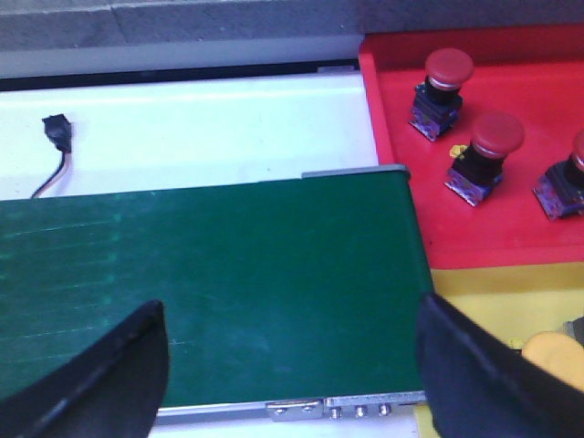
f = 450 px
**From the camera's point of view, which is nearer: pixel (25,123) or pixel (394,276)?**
pixel (394,276)

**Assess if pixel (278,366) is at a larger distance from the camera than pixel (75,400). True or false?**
True.

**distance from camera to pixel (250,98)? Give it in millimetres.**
458

